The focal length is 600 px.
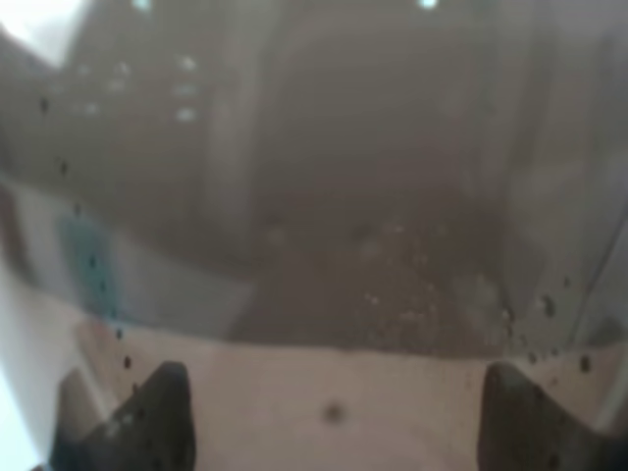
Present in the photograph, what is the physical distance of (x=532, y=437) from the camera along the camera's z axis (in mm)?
94

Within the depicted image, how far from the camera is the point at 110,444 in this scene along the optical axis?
89mm

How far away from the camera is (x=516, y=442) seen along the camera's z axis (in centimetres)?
10.0

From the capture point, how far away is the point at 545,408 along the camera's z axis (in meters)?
0.10

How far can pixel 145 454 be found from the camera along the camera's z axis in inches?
3.62

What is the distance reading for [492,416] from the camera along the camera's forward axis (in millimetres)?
111

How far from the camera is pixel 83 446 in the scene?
0.09 metres

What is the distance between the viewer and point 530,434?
9.5cm

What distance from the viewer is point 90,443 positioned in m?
0.09
